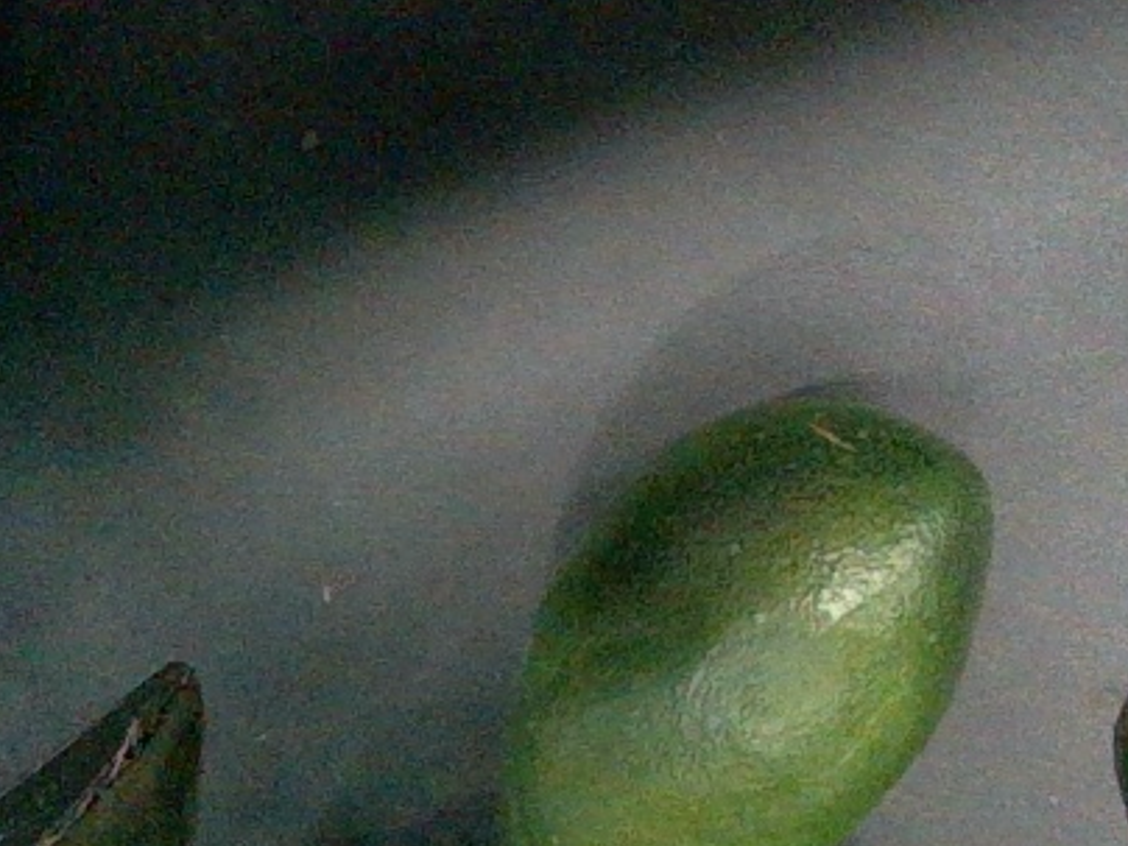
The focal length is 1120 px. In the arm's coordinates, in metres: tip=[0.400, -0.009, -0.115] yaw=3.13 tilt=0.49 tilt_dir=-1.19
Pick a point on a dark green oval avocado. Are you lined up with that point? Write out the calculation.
Dark green oval avocado: at (749, 660)
Spot straight below the gripper: (689, 627)
Error right in the image ≈ 0.007 m
Error up in the image ≈ -0.003 m
Image right, in the arm's axes = (cos(yaw), sin(yaw)) = (cos(3.13), sin(3.13)) = (-1.000, 0.012)
Image up, in the arm's axes = (-sin(yaw), cos(yaw)) = (-0.012, -1.000)
Move = error right · image right + error up · image up = 0.007 · (-1.000, 0.012) + (-0.003) · (-0.012, -1.000) = (-0.007, 0.003) m
Goal = tip + move = (0.400, -0.009) + (-0.007, 0.003) = (0.393, -0.006) m
Distance to move = √((-0.007)² + 0.003²) = 0.008 m
Lined up (within 0.02 m)? 0.008 < 0.02, so yes
